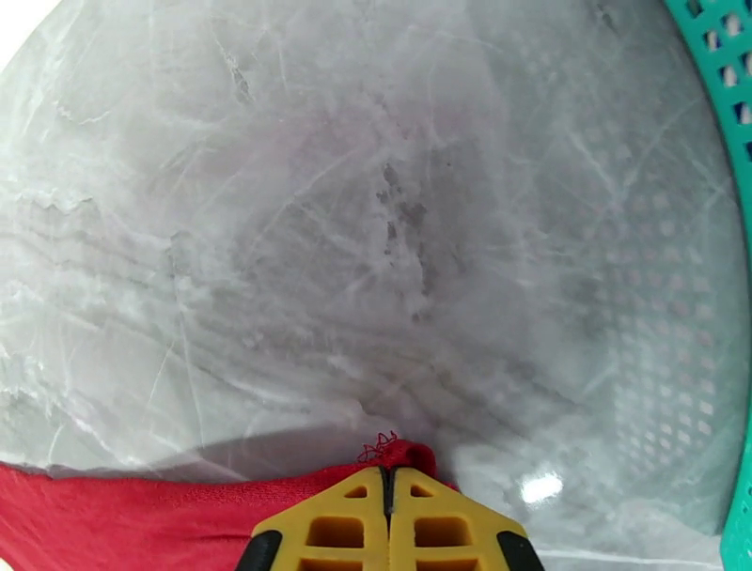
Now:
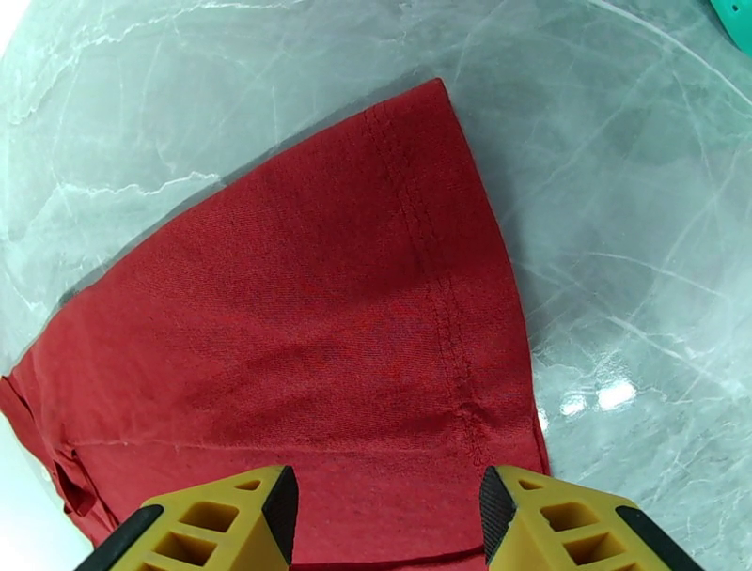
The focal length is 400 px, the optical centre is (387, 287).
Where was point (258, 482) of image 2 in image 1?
on the gripper
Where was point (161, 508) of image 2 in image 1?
on the gripper
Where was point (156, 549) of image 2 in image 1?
on the gripper
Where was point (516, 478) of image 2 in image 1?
on the gripper
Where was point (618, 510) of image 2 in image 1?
on the gripper
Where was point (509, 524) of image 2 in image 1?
on the gripper
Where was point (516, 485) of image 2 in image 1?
on the gripper
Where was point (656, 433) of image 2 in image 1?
out of view
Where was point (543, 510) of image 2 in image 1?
on the gripper
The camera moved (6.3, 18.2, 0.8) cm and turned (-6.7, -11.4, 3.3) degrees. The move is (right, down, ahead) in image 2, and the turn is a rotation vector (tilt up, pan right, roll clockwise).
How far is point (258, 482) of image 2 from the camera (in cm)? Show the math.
Match in image 1: it moves with the camera, so can't triangulate
Depth ≈ 7.7 cm
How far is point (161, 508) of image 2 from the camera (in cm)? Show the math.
Match in image 1: it moves with the camera, so can't triangulate
Depth ≈ 5.9 cm
